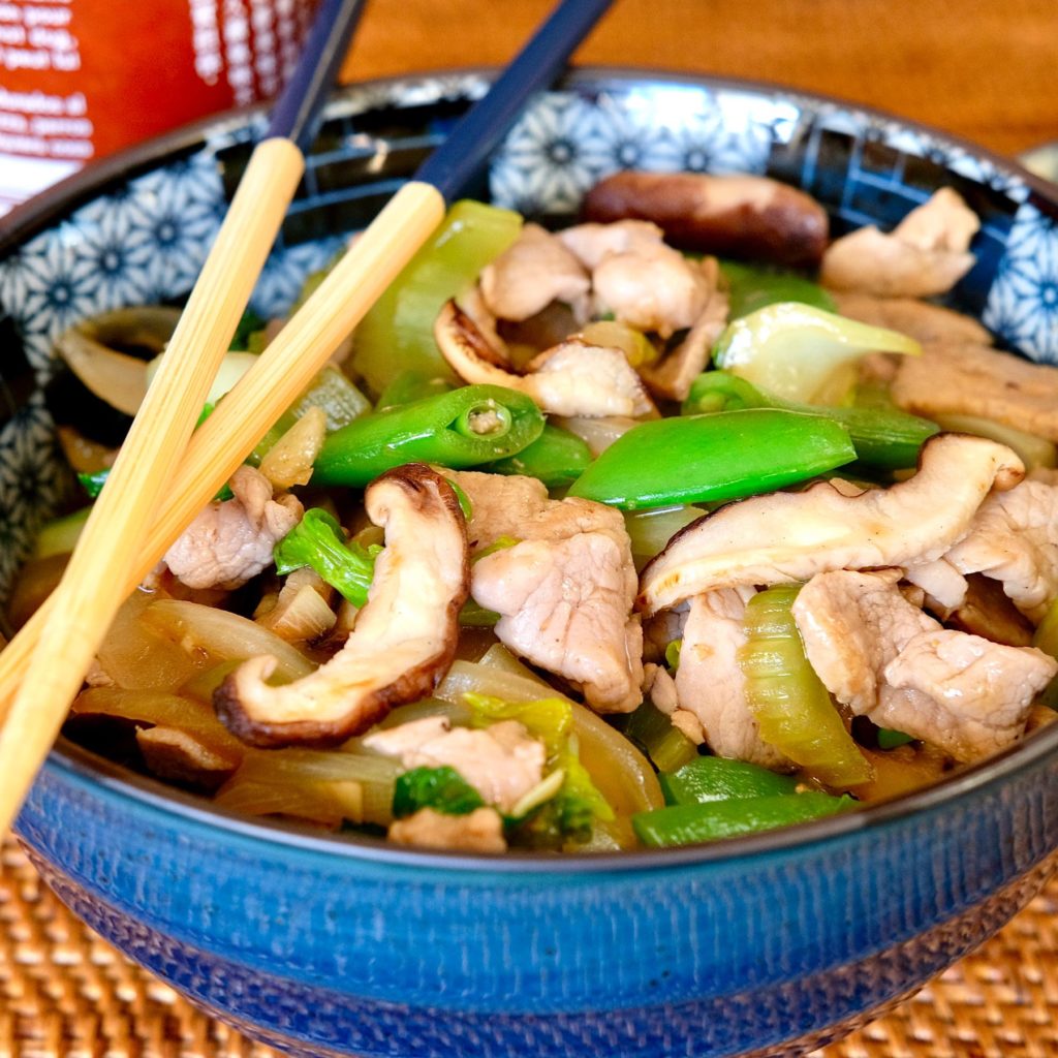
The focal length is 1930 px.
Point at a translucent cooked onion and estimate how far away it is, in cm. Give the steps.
Location: (590, 732)
Edges: (455, 661), (662, 799)
Size in the image = √((662 - 455)² + (799 - 661)²) = 249 px
Real size ≈ 3.7 cm
Depth = focal length · real size / size in the image = 1930 · 3.7 / 249 = 28.7 cm
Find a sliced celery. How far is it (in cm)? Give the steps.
Location: (795, 694)
Edges: (750, 599), (835, 785)
Size in the image = √((835 - 750)² + (785 - 599)²) = 205 px
Real size ≈ 3.1 cm
Depth = focal length · real size / size in the image = 1930 · 3.1 / 205 = 29.2 cm
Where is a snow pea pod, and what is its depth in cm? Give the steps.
Location: (713, 457)
Edges: (573, 483), (846, 438)
Size in the image = √((846 - 573)² + (483 - 438)²) = 277 px
Real size ≈ 4.4 cm
Depth = focal length · real size / size in the image = 1930 · 4.4 / 277 = 30.7 cm
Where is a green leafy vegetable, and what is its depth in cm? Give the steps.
Location: (328, 555)
Edges: (289, 532), (370, 580)
Size in the image = √((370 - 289)² + (580 - 532)²) = 94 px
Real size ≈ 1.5 cm
Depth = focal length · real size / size in the image = 1930 · 1.5 / 94 = 30.8 cm
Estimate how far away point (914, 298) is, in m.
0.400
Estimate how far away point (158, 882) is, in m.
0.258
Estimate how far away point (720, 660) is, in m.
0.299
